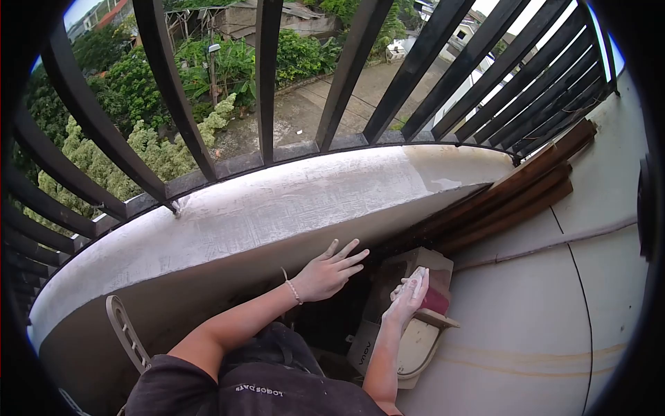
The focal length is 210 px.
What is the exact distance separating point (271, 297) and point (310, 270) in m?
0.100

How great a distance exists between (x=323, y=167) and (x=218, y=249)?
0.974 ft

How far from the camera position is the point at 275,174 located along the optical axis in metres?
0.466

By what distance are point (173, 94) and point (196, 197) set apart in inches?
11.67

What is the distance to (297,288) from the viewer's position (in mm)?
402

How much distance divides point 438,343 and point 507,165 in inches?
35.91

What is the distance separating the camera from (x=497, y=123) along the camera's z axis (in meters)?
0.490

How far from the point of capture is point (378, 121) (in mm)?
400

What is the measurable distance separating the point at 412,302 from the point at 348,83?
0.471 metres

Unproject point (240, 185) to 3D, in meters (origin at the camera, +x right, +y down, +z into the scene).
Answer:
(-0.194, -0.048, 0.436)

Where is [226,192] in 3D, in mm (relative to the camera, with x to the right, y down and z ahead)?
(-224, -33, 423)

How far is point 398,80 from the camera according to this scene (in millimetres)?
300

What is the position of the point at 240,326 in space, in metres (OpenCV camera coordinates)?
(-0.161, 0.214, 0.317)

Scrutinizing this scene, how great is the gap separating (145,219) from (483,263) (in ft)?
4.402

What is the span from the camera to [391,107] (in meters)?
0.351

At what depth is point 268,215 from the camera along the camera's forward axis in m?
0.424

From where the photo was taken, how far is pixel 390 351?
15.22 inches

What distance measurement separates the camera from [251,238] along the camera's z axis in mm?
396
